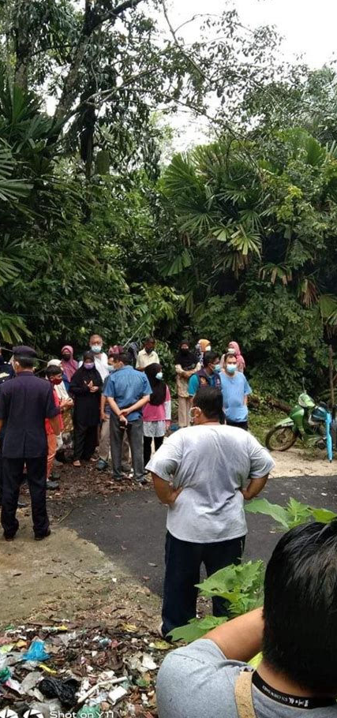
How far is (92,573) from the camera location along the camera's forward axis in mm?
4682

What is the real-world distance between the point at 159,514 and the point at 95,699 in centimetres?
313

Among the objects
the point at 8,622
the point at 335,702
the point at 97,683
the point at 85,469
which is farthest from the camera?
the point at 85,469

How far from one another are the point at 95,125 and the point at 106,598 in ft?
28.6

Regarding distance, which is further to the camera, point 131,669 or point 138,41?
point 138,41

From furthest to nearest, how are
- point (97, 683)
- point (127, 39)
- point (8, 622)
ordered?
point (127, 39) > point (8, 622) > point (97, 683)

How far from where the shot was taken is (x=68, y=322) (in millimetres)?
9788

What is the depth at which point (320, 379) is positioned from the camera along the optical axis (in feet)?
41.8

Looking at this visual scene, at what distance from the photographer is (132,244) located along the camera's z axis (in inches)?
529

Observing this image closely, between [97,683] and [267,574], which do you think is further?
[97,683]

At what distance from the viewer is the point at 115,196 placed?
11643 millimetres

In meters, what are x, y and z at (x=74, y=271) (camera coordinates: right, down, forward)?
(-1.49, -1.39, 9.47)

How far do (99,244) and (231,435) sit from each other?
801 cm

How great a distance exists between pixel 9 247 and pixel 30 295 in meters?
1.08

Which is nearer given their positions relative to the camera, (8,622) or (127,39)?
(8,622)

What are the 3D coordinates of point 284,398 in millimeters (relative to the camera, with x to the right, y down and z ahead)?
(2366, 795, 12202)

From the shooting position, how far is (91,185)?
10.4 meters

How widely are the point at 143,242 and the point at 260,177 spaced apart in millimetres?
3340

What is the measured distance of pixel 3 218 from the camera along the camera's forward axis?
321 inches

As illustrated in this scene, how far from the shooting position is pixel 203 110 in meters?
9.66

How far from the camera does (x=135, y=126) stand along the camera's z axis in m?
10.7

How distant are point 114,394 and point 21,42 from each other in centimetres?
648

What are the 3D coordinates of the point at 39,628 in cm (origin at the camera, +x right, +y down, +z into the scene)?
(-79, 164, 369)
